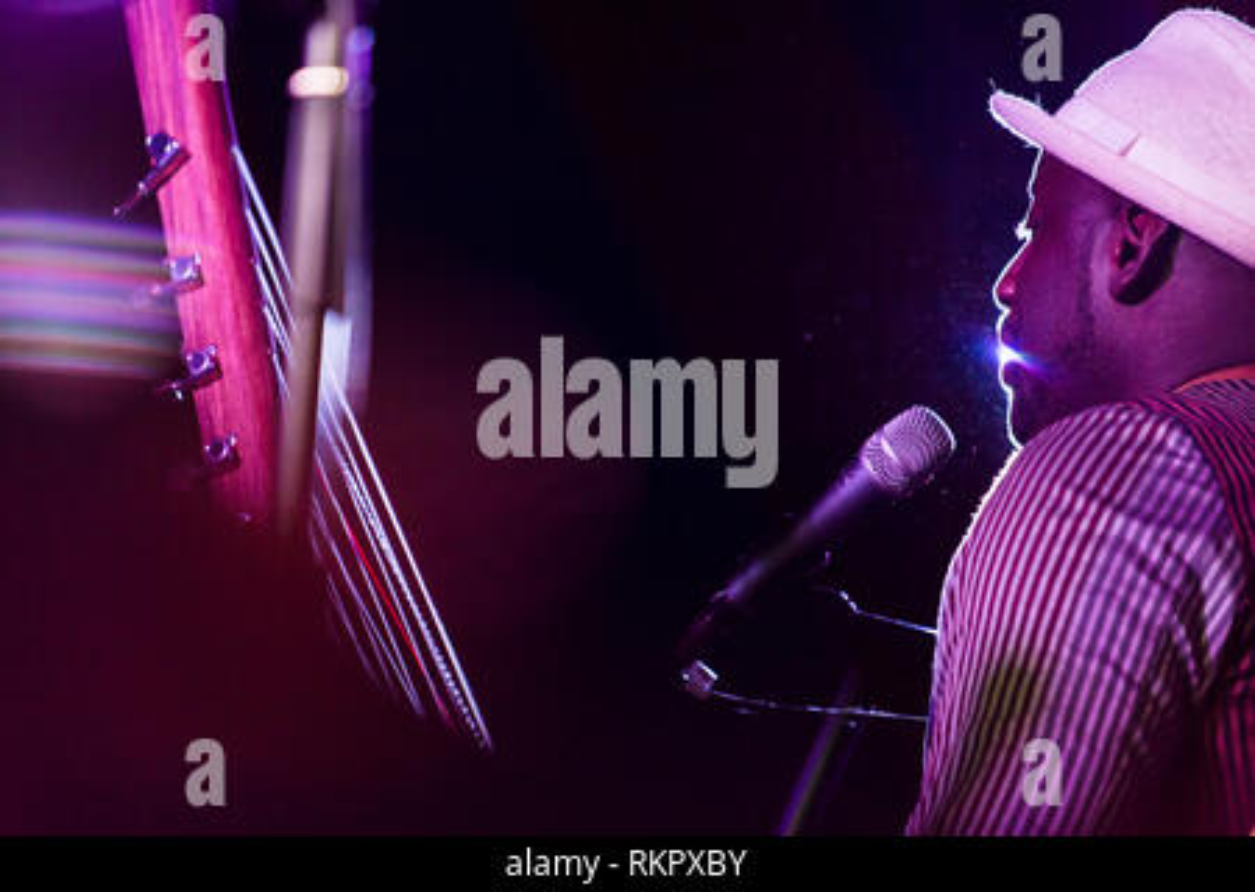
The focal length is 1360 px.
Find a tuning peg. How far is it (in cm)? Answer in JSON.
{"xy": [157, 168], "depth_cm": 66.2}
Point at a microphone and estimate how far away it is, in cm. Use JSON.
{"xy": [835, 514], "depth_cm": 69.8}
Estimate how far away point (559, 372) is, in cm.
102.4
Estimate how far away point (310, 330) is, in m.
0.613
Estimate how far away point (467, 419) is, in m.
1.006
